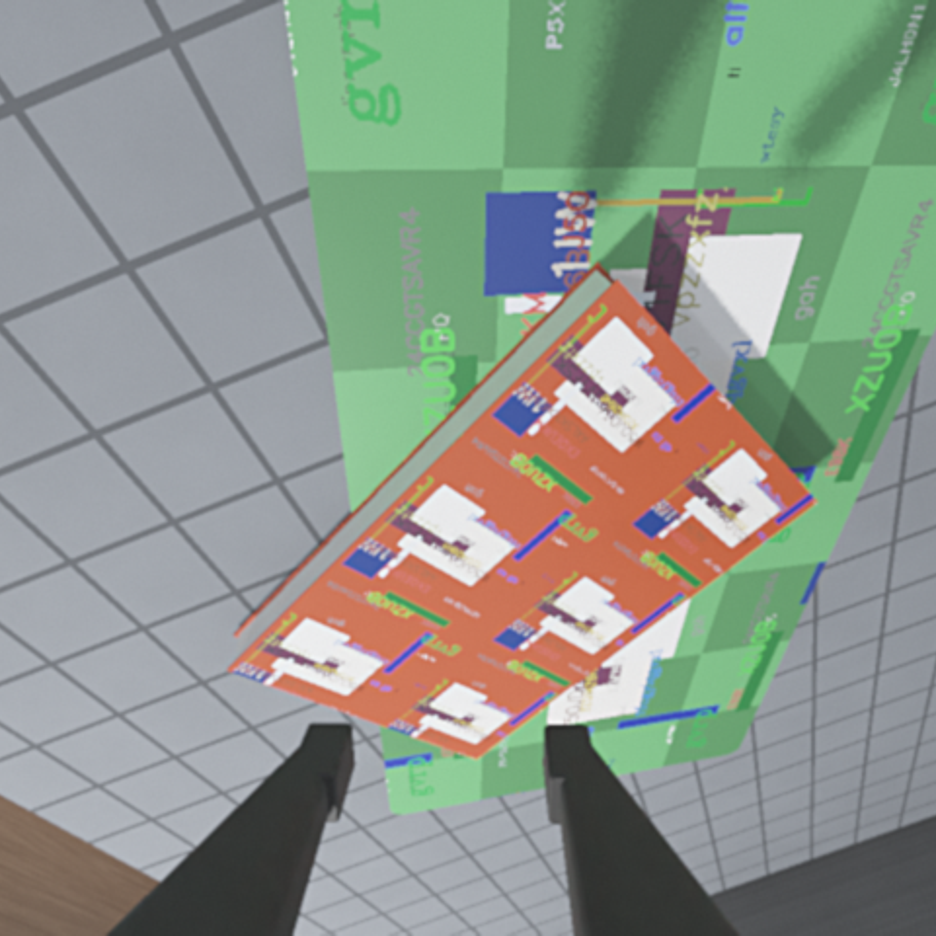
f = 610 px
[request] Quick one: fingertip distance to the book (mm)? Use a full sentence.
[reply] From the fingertips, the distance to the book comes to 107 millimetres.
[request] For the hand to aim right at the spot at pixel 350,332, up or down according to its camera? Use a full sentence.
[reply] Seen from the hand camera, aiming at the spot at pixel 350,332 calls for a shift up.
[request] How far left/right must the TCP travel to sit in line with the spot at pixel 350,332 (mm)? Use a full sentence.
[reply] The off-center distance of the spot at pixel 350,332 from the gripper centerline is 36 millimetres to the left.
